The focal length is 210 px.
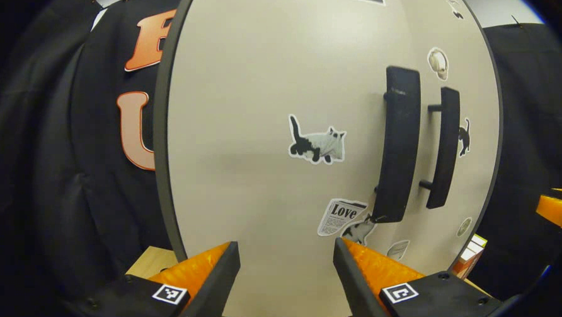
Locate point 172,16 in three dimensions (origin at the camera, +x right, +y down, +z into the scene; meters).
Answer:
(-0.439, -0.630, 0.520)

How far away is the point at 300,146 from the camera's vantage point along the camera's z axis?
0.580 ft

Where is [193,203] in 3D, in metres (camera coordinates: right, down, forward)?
(-0.089, 0.053, 0.188)

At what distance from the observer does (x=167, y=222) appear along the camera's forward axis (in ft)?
0.633

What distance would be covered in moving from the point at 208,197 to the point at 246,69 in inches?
5.61

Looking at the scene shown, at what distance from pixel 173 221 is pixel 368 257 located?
194mm

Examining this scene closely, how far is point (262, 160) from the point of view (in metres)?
0.179

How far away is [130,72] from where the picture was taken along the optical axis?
528mm

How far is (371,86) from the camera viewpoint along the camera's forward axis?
0.165 m

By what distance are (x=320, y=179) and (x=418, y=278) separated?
0.431ft

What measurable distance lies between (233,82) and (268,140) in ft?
0.221

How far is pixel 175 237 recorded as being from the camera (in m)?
0.196

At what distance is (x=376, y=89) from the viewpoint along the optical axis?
165 mm

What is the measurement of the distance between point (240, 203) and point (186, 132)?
93 millimetres

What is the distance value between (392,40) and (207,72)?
7.59 inches

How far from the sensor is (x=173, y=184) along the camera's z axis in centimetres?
18.3

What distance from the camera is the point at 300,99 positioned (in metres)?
0.168

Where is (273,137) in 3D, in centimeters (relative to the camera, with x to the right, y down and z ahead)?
(-0.7, -2.1, 17.5)
